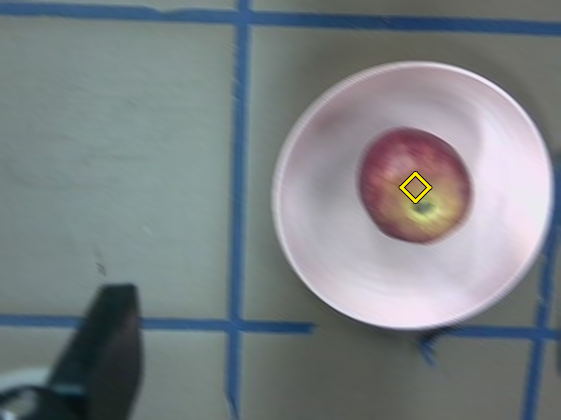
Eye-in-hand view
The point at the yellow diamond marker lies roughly 28.5 cm from the fingertips.
